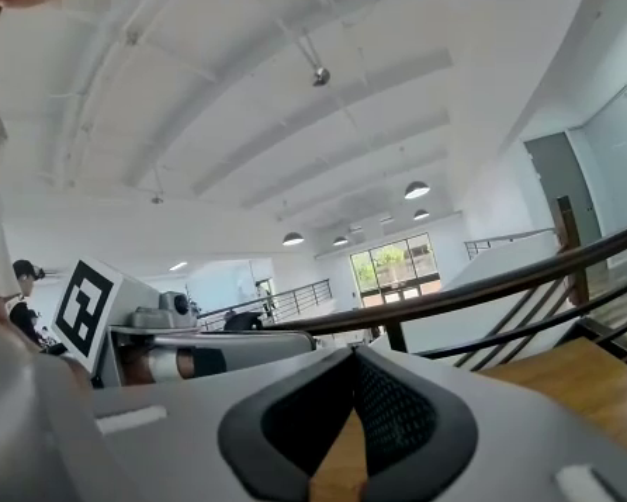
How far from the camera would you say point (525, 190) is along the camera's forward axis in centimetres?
217.1

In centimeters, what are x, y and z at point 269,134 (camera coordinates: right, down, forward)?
(-86.9, -211.7, 366.6)

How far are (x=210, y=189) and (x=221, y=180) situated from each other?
0.452 m

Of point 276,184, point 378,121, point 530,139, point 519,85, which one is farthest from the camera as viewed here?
point 276,184

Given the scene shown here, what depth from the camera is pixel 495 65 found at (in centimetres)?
125.8

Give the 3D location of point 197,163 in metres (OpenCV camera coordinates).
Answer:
(-2.352, -1.689, 3.952)

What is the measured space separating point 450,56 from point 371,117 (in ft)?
5.643

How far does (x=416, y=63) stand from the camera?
232.9cm

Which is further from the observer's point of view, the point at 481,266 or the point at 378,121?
the point at 378,121

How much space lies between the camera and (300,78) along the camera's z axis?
255.0 cm

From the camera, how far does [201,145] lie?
350.1 cm

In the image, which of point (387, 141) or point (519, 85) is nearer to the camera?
point (519, 85)

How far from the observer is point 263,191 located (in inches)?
219.52

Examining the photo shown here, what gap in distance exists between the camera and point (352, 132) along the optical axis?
12.675 feet

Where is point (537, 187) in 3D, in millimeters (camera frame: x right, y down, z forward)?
(3331, -974, 2060)

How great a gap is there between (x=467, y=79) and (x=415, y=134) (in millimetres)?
1745

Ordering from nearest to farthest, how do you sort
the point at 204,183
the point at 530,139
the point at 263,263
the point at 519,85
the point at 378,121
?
the point at 519,85 → the point at 530,139 → the point at 378,121 → the point at 204,183 → the point at 263,263

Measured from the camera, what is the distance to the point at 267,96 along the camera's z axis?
2.802 metres

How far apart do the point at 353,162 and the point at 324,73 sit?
323.0cm

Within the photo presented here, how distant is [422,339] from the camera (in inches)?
76.10

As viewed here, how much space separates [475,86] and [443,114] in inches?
68.69

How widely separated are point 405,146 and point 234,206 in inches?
186.54

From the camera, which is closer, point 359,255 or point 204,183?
point 204,183
